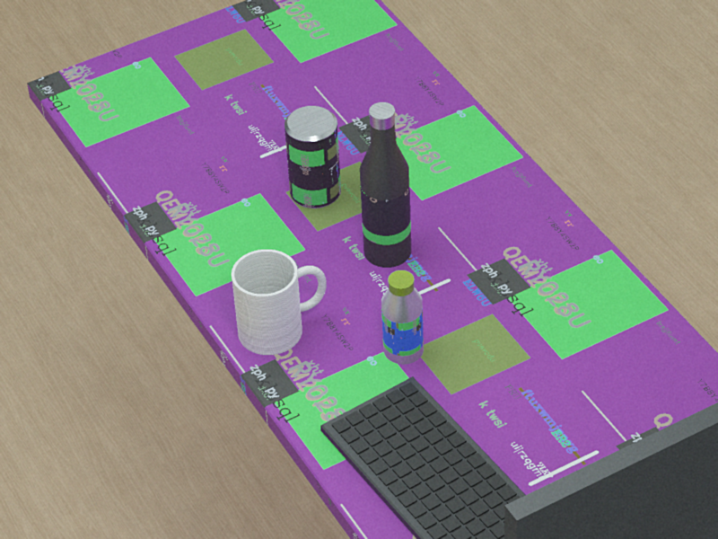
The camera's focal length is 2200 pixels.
distance camera the bottle at 385,193
(Unit: metres) Leave out the unit.
2.64
Which is further off, pixel 682,220 or pixel 398,482?
pixel 682,220
camera to the can at 312,156 distance pls
(Unit: metres) Leave out the unit.
2.74
